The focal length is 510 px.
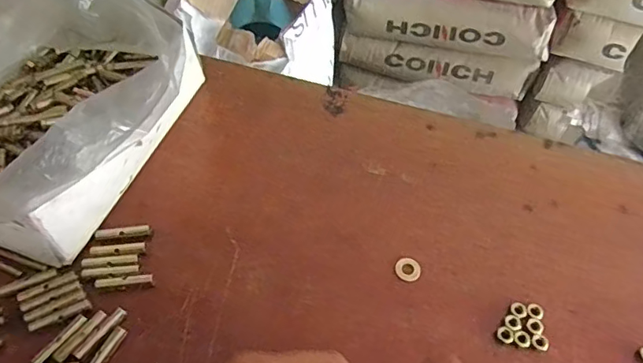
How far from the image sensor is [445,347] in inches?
12.74

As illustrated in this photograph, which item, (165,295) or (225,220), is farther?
(225,220)

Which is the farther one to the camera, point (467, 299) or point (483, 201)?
point (483, 201)

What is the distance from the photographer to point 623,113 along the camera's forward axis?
70.1cm

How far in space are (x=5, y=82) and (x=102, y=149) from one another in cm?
17.6

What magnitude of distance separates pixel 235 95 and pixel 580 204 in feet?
0.95

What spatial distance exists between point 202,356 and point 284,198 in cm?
12.5

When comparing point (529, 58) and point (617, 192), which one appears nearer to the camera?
point (617, 192)

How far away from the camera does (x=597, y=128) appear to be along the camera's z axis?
702 mm

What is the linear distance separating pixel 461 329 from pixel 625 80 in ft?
1.94

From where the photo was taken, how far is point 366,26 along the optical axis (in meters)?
1.03

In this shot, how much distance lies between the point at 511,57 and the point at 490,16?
9.8 centimetres

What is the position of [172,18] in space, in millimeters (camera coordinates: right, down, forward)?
(-109, -119, 375)

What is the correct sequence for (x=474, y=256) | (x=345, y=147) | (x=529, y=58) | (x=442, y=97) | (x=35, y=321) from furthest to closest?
(x=529, y=58), (x=442, y=97), (x=345, y=147), (x=474, y=256), (x=35, y=321)

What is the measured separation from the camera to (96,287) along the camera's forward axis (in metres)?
0.33

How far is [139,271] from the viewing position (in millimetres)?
339

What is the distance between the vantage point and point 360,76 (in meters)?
1.16

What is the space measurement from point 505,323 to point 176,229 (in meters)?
0.23

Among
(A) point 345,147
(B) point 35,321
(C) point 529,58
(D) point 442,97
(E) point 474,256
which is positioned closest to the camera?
(B) point 35,321

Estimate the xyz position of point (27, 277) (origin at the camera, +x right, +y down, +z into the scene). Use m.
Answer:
(-0.189, 0.062, 0.330)

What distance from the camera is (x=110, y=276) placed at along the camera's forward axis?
13.11 inches

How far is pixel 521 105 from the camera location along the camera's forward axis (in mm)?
1151

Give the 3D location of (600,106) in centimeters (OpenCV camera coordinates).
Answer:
(38.7, -10.5, 71.2)
